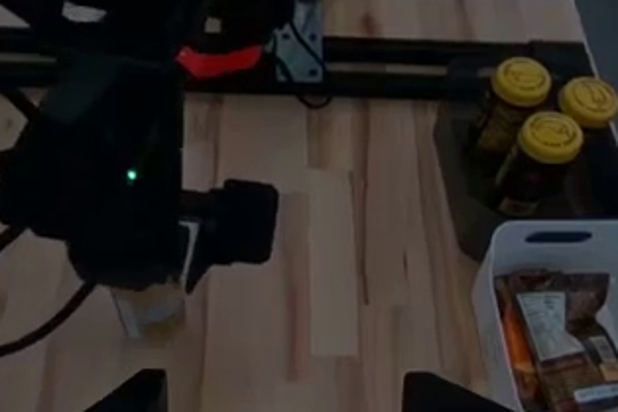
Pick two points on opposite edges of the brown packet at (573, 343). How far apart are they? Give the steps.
Actual size ≈ 12.2 cm
Edges: (556, 273), (591, 411)
Size in the image = √((591 - 556)² + (411 - 273)²) = 142 px
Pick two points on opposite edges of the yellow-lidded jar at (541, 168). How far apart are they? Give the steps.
Actual size ≈ 5.4 cm
Edges: (510, 152), (563, 179)
Size in the image = √((563 - 510)² + (179 - 152)²) = 59 px
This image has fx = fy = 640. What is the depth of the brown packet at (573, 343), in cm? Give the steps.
Distance from the camera = focal length × actual size / size in the image = 640 × 12.2 / 142 = 55.0 cm
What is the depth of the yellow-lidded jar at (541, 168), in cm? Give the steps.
Distance from the camera = focal length × actual size / size in the image = 640 × 5.4 / 59 = 58.6 cm
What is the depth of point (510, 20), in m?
0.777
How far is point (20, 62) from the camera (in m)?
0.726
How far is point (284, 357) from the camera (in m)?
0.563
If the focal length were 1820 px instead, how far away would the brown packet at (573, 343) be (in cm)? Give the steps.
Distance from the camera = focal length × actual size / size in the image = 1820 × 12.2 / 142 = 156.4 cm
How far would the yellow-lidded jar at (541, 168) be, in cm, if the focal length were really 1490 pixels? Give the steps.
Distance from the camera = focal length × actual size / size in the image = 1490 × 5.4 / 59 = 136.4 cm
